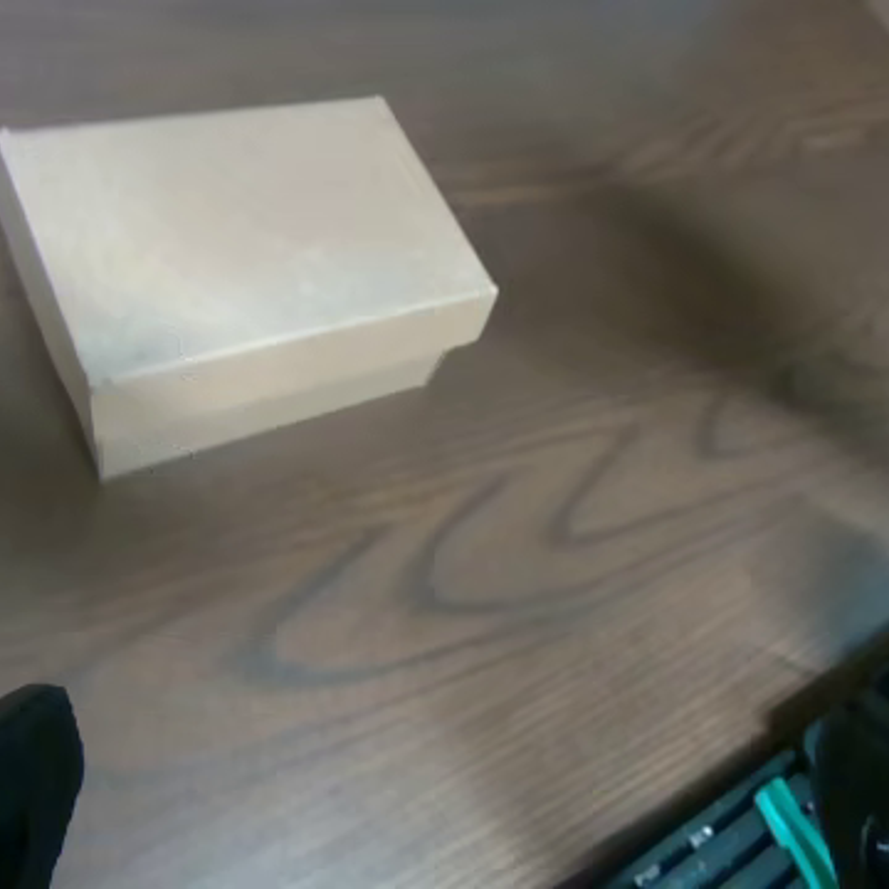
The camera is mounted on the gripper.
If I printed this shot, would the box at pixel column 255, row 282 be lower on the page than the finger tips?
no
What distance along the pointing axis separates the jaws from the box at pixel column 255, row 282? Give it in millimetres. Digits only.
277
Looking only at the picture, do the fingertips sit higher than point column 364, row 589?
no
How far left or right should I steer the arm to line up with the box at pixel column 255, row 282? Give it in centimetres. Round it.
8 to the left
